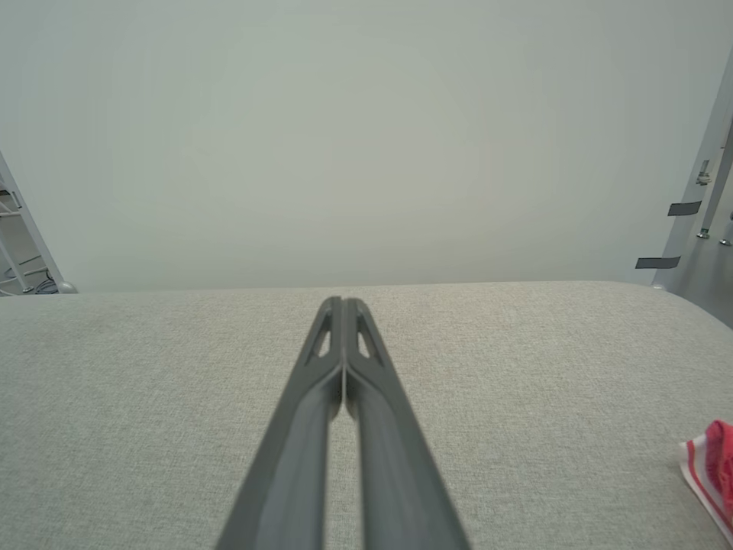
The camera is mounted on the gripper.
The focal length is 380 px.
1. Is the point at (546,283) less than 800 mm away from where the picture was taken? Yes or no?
Yes.
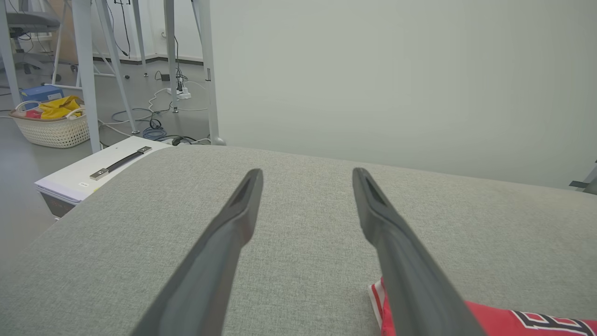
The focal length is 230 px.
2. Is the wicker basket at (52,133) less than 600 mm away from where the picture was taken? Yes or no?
No.
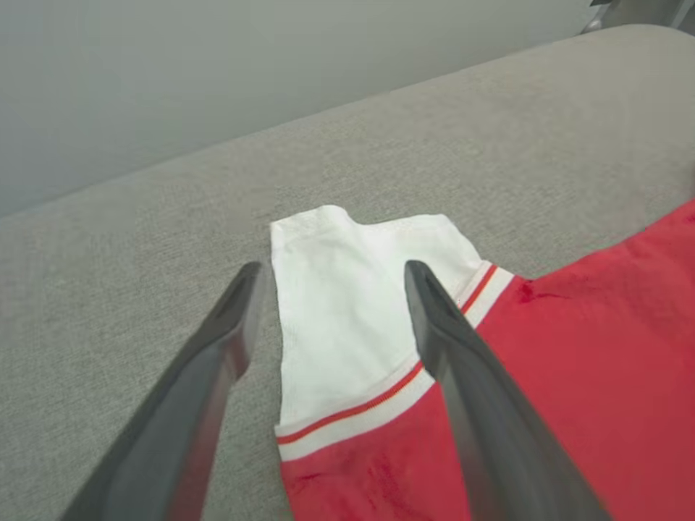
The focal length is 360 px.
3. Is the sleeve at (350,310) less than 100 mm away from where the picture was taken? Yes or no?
No.
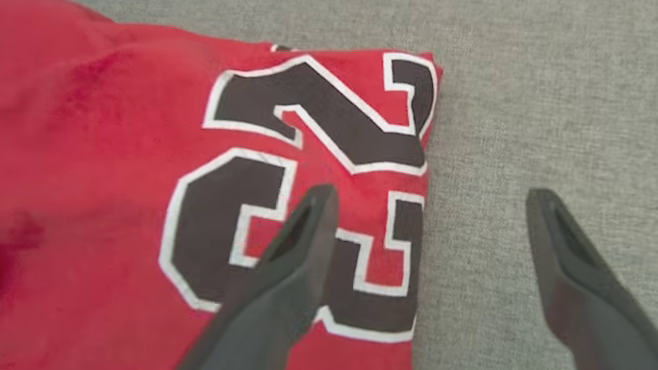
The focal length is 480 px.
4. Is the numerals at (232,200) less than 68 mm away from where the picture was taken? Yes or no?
No.
